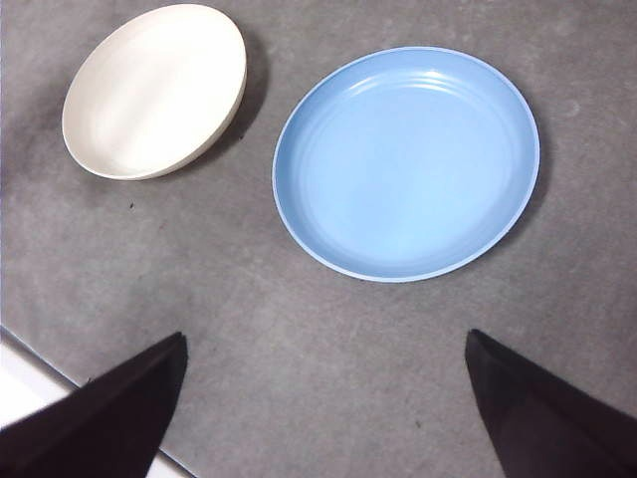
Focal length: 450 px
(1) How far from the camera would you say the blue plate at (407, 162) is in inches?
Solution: 14.2
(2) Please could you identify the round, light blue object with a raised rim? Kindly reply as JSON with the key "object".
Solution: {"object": "plate"}
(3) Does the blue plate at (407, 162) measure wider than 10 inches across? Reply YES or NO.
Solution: NO
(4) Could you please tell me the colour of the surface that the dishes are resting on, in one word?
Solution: Grey
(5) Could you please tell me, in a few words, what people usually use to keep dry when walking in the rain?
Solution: An umbrella or raincoat
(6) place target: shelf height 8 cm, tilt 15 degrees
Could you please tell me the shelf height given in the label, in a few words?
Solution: 8 cm
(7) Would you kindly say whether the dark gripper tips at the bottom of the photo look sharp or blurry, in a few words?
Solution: They look blurry
